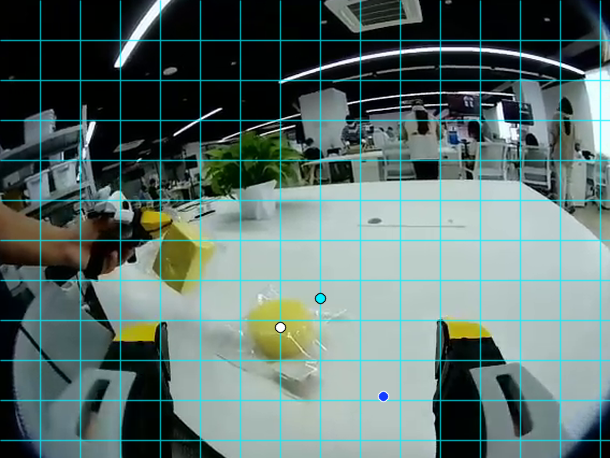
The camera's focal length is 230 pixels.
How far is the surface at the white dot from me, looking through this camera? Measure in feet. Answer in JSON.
{"value_ft": 0.8}
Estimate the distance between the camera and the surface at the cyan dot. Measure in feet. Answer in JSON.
{"value_ft": 1.1}
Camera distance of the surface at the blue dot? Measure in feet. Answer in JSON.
{"value_ft": 0.5}
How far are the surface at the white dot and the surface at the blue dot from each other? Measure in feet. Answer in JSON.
{"value_ft": 0.4}
